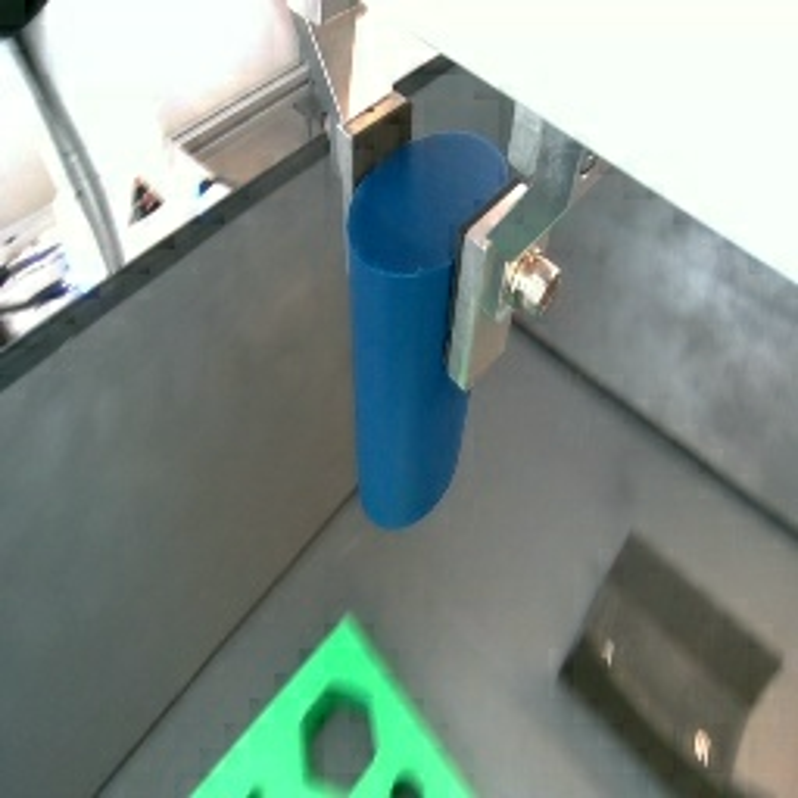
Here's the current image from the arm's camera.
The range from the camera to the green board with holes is 0.31 m.
